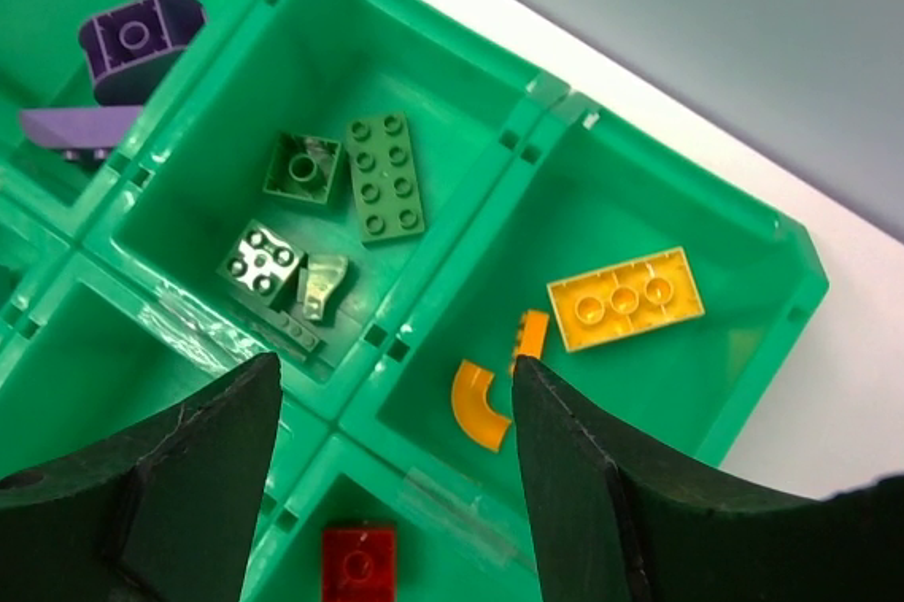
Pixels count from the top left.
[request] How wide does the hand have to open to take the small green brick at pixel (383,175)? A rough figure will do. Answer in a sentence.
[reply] From the image, the width of the small green brick at pixel (383,175) is estimated at 0.03 meters.
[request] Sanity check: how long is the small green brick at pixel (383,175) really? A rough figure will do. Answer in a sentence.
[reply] Judging from the image, the small green brick at pixel (383,175) is about 0.06 meters long.
